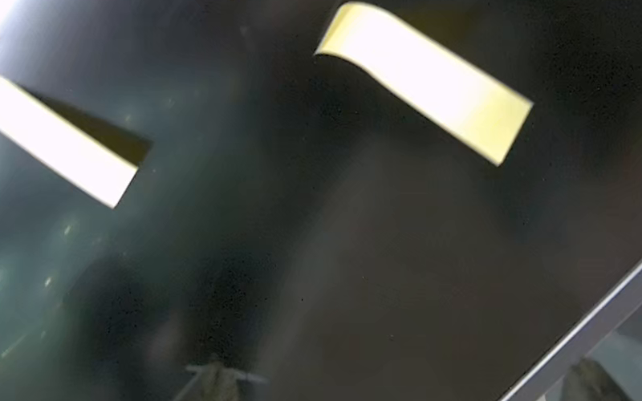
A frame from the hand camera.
is the spot at <418, 393> more distant from the lens than the spot at <282, 265>
[A] No
[B] Yes
-> B
If I'm looking through this camera, how far away is the spot at <276, 16>?
[A] 75 millimetres
[B] 49 millimetres
[C] 176 millimetres
[D] 115 millimetres
-> C
Answer this for the image: the spot at <555, 367> closer to the camera than the spot at <237, 203>?
[A] Yes
[B] No
-> B
How much distance lies between the spot at <418, 393> and the spot at <276, 16>, point to point?
[A] 119 millimetres
[B] 198 millimetres
-> B
Please tell me the depth of the spot at <144, 396> as seen from the camera.
[A] 212 millimetres
[B] 144 millimetres
[C] 312 millimetres
-> C
Distance of the spot at <320, 362> from camera < 500 millimetres?
[A] No
[B] Yes
-> B
Estimate the real-world distance between the spot at <320, 362> and the spot at <144, 396>.
[A] 47 millimetres
[B] 192 millimetres
[C] 95 millimetres
[D] 386 millimetres
-> C
